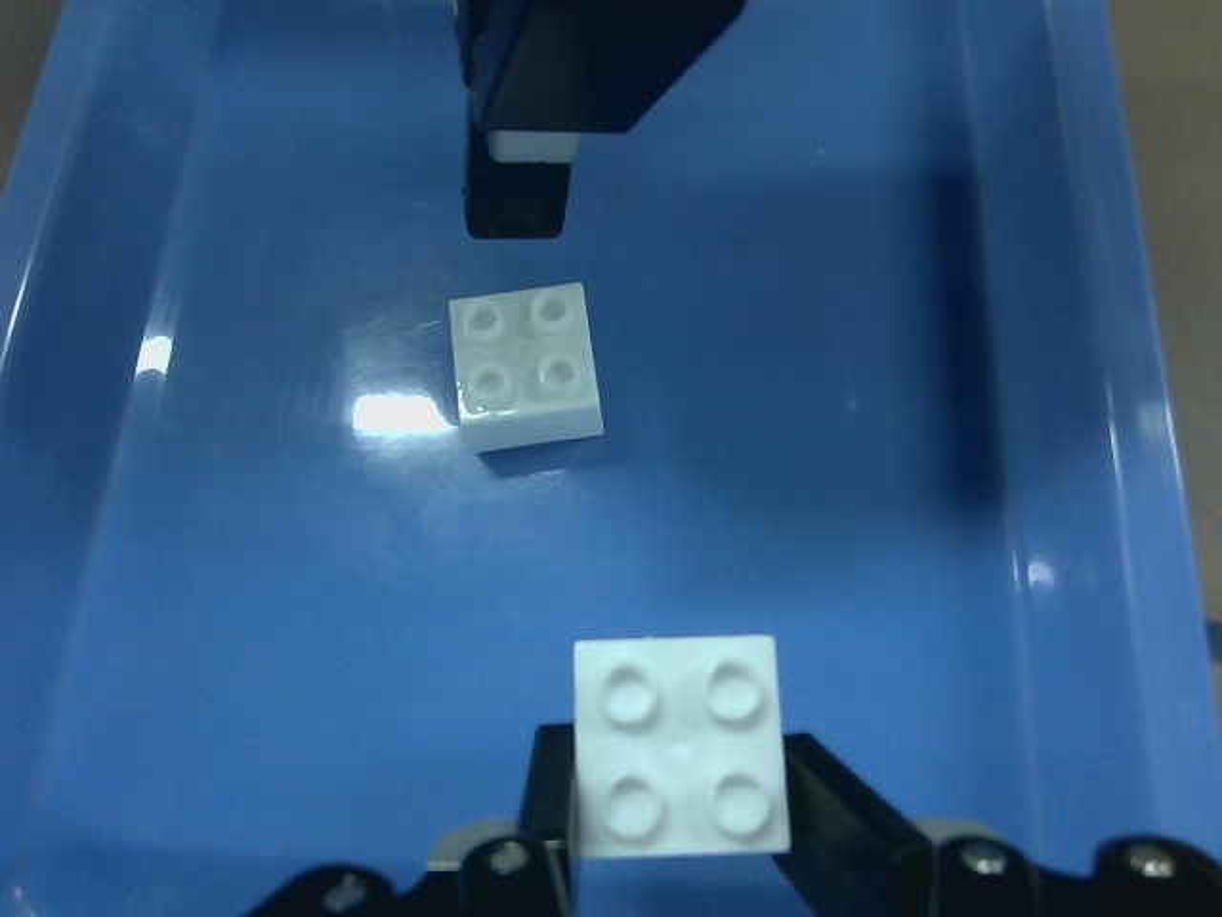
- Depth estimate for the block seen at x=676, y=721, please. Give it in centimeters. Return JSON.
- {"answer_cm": 13.6}
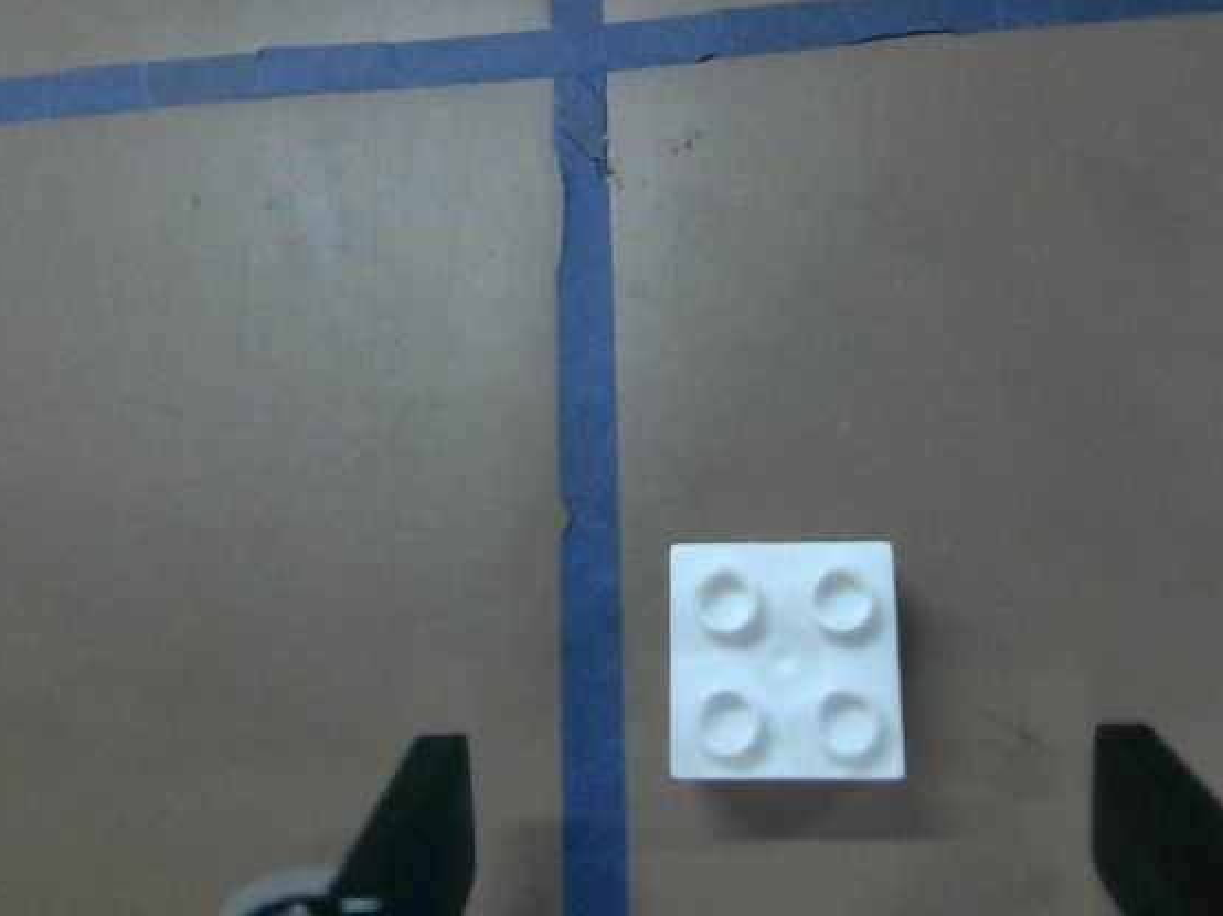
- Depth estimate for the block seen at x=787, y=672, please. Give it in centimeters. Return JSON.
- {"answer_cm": 14.2}
